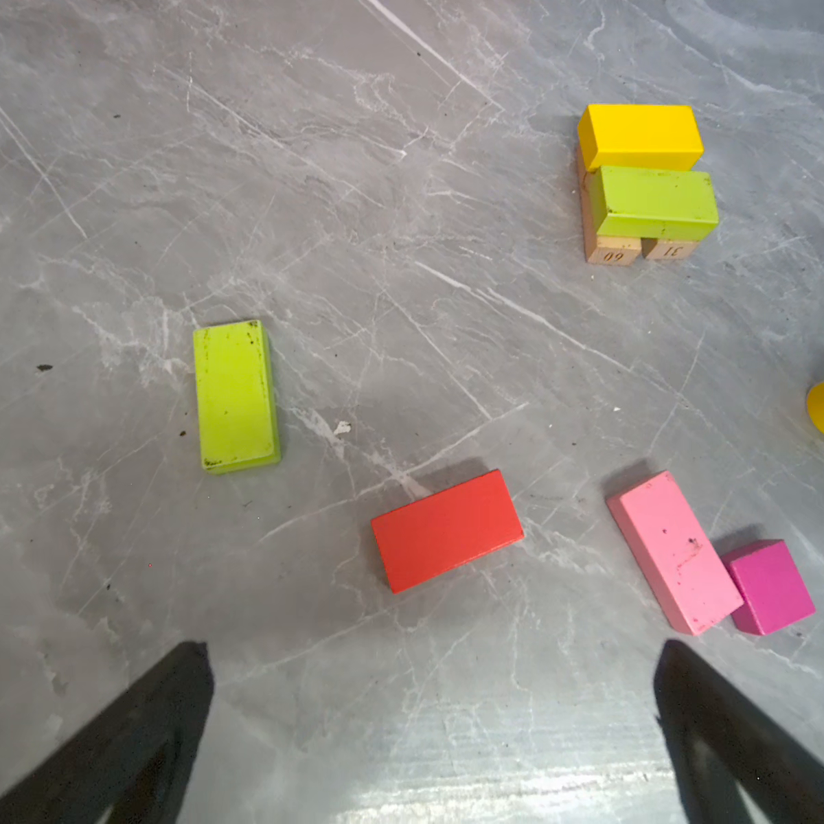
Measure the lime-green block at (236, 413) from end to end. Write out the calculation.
True size ~ 6.2 cm
Opposite edges: (227, 325), (242, 468)
Size in the image = sqrt((242 - 227)**2 + (468 - 325)**2) = 144 px
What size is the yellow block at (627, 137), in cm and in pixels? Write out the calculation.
True size ~ 6.5 cm
Opposite edges: (579, 137), (700, 137)
Size in the image = 700 - 579 = 121 px
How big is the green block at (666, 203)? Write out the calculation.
True size ~ 6.4 cm
Opposite edges: (590, 199), (716, 207)
Size in the image = sqrt((716 - 590)**2 + (207 - 199)**2) = 126 px
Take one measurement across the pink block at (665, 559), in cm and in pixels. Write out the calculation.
True size ~ 3.2 cm
Opposite edges: (643, 572), (706, 536)
Size in the image = sqrt((706 - 643)**2 + (572 - 536)**2) = 73 px
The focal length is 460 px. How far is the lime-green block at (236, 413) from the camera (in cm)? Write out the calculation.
Distance from the camera = focal length * true size / size in the image = 460 * 6.2 / 144 = 19.8 cm
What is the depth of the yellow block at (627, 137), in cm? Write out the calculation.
Distance from the camera = focal length * true size / size in the image = 460 * 6.5 / 121 = 24.7 cm
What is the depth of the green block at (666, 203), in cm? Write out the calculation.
Distance from the camera = focal length * true size / size in the image = 460 * 6.4 / 126 = 23.4 cm
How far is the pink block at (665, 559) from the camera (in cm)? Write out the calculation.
Distance from the camera = focal length * true size / size in the image = 460 * 3.2 / 73 = 20.2 cm
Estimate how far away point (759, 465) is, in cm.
23.4
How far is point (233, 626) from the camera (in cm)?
19.1
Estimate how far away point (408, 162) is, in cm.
26.2
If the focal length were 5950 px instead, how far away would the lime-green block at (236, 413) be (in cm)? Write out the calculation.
Distance from the camera = focal length * true size / size in the image = 5950 * 6.2 / 144 = 256.2 cm
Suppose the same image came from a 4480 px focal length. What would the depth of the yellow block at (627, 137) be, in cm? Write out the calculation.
Distance from the camera = focal length * true size / size in the image = 4480 * 6.5 / 121 = 240.7 cm
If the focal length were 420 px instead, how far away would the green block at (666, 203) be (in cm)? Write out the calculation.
Distance from the camera = focal length * true size / size in the image = 420 * 6.4 / 126 = 21.3 cm
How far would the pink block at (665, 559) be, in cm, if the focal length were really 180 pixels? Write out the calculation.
Distance from the camera = focal length * true size / size in the image = 180 * 3.2 / 73 = 7.9 cm
